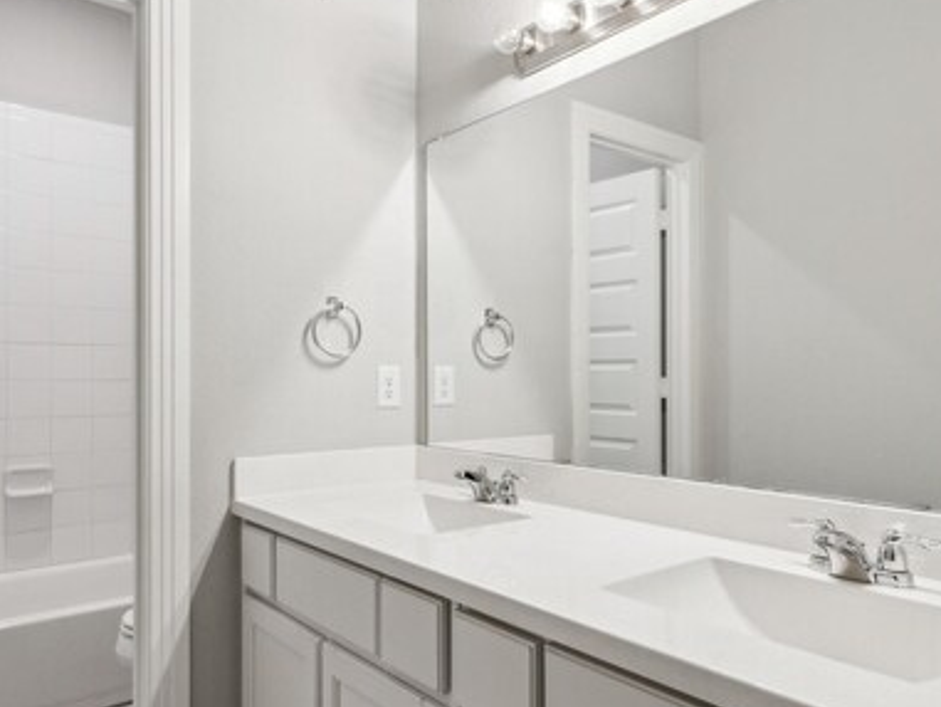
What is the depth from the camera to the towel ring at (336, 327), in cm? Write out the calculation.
Edge pixels: (355, 309), (310, 360)
True size across the view ~ 18.0 cm
Apparent size = sqrt((355 - 310)**2 + (360 - 309)**2) = 68 px
Focal length ~ 750 px
Depth = focal length * true size / apparent size = 750 * 18.0 / 68 = 198.5 cm
